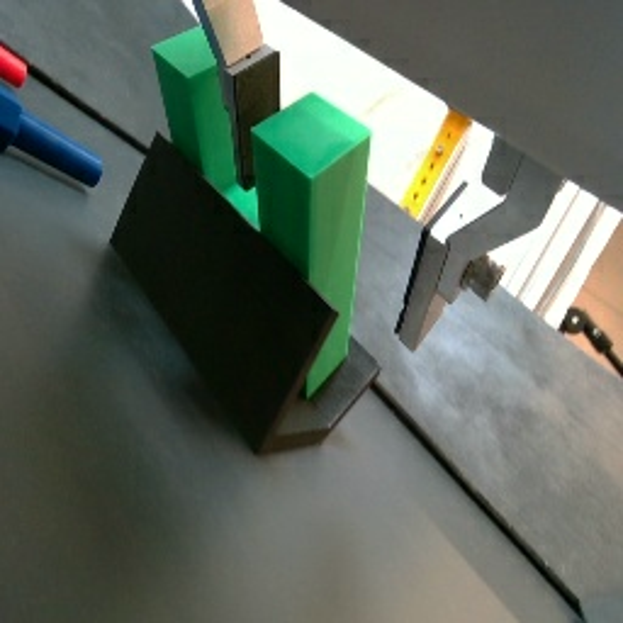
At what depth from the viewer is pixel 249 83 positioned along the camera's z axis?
137 mm

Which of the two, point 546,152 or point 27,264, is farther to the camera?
point 27,264

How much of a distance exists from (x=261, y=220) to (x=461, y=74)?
9.4cm

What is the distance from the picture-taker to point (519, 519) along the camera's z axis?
29.9 cm

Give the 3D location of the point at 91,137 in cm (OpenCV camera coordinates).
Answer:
(-19.4, -12.1, 34.4)

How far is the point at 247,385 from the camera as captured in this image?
0.14 meters

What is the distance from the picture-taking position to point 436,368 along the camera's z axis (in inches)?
14.59

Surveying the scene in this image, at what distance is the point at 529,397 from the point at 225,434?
13.04 inches

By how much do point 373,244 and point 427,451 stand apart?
0.20 m

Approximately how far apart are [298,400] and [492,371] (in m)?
0.27

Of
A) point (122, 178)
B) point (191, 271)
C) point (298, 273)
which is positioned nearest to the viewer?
point (298, 273)

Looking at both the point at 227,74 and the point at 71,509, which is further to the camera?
the point at 227,74

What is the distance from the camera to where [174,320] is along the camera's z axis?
165 mm

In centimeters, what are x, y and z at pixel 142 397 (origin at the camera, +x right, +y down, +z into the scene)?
(-5.0, 1.9, 11.8)

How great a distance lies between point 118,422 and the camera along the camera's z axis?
103mm

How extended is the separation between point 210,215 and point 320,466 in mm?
94

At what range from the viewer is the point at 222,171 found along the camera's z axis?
182 millimetres

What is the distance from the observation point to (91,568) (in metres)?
0.07

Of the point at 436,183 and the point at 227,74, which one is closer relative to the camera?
the point at 227,74

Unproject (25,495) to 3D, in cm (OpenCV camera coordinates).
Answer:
(-5.3, 2.6, 7.2)

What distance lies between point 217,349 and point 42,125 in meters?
0.14

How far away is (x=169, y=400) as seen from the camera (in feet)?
0.42

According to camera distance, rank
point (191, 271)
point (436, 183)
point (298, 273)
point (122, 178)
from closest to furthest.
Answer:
point (298, 273) < point (191, 271) < point (122, 178) < point (436, 183)
